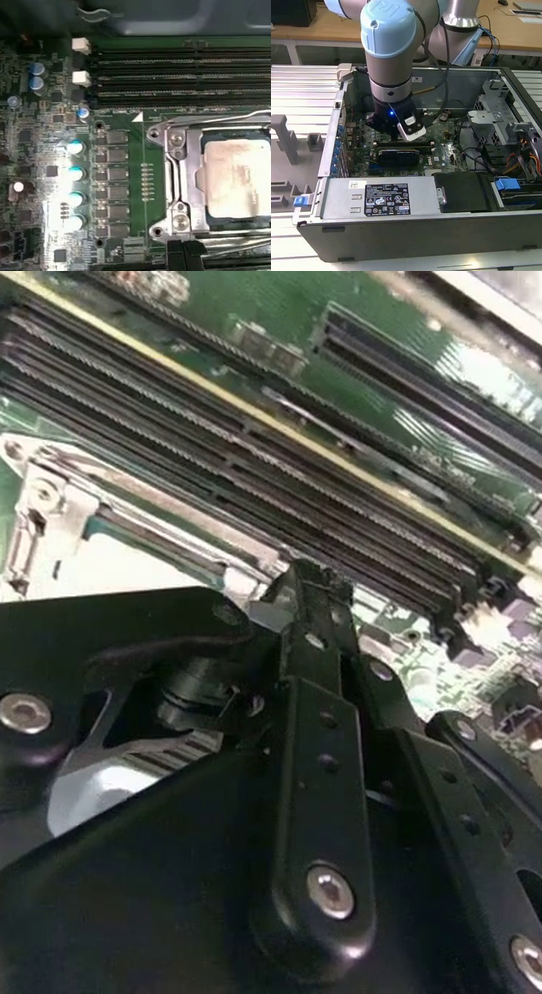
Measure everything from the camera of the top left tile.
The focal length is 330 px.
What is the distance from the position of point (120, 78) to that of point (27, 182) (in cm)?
7.9

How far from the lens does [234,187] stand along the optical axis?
17.6 centimetres

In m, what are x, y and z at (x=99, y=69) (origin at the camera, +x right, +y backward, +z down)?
(-0.021, -0.193, -0.039)

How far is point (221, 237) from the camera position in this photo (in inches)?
6.97

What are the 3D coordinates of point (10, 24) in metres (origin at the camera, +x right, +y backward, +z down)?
(-0.067, -0.180, -0.060)

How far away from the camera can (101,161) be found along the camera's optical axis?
7.39 inches

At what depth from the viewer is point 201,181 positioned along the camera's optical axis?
17.8cm

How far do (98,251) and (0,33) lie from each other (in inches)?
5.52

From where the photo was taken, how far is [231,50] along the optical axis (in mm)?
197

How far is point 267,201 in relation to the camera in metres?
0.175

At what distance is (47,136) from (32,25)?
6.5 cm

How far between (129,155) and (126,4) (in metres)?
0.085

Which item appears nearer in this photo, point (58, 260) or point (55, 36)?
point (58, 260)

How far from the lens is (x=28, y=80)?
0.195 metres

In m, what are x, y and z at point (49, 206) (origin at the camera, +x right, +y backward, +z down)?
(-0.048, -0.185, 0.040)

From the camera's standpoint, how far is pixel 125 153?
184mm

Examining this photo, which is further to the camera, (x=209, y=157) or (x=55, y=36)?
(x=55, y=36)

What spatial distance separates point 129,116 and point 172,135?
2.9cm

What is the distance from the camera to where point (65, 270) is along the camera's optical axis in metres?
0.178

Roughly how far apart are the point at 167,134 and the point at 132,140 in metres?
0.020
